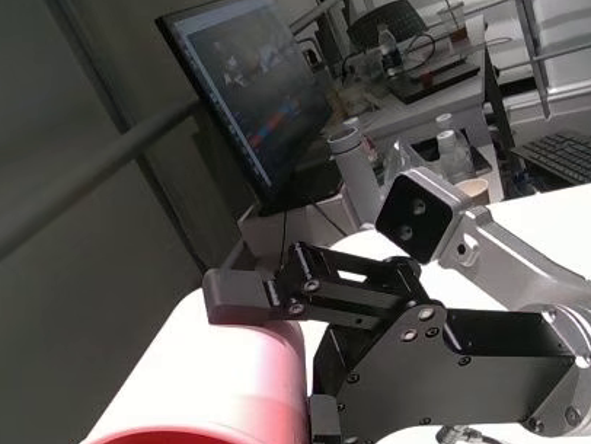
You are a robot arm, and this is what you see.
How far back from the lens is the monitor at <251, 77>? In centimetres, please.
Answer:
In camera coordinates, the monitor at <251, 77> has a depth of 116.8 centimetres.
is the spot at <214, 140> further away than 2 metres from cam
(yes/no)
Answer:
No
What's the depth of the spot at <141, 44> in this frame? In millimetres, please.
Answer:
From where the picture was taken, the spot at <141, 44> is about 1571 millimetres away.
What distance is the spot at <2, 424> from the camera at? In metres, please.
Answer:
The camera is separated from the spot at <2, 424> by 0.862 metres.
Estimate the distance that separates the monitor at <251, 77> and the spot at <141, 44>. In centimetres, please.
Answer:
Measured point to point, the monitor at <251, 77> and the spot at <141, 44> are 55.7 centimetres apart.
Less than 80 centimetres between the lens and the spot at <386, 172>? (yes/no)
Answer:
No
